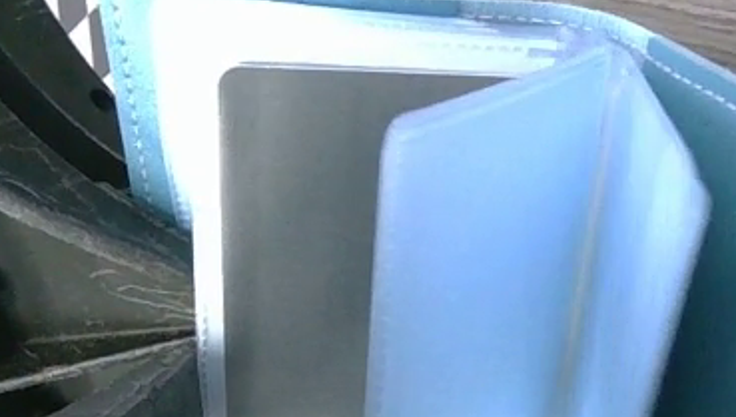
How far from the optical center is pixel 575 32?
0.433 ft

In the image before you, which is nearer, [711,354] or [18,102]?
[711,354]

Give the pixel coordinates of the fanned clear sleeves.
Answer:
[497, 298]

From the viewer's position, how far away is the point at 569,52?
0.13m

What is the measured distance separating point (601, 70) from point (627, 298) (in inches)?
1.18

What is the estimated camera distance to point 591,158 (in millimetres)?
111

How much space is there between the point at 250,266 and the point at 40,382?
0.188 ft

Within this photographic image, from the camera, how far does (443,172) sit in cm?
10.2

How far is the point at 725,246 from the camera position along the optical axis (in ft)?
0.31

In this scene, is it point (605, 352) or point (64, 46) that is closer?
point (605, 352)

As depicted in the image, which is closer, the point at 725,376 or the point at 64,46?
the point at 725,376

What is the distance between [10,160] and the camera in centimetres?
15.5

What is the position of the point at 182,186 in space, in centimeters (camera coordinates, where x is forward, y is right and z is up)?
(15.7, -3.2, 0.4)

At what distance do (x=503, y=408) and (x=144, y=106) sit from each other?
0.08 metres

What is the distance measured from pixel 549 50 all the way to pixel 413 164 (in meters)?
0.04

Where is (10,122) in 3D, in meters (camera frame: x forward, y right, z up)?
(0.160, -0.063, 0.015)

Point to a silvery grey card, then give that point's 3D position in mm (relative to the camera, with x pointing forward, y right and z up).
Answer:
(286, 298), at (138, -13, -14)

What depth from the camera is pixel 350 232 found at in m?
0.14

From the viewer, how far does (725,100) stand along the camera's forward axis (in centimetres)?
9.7
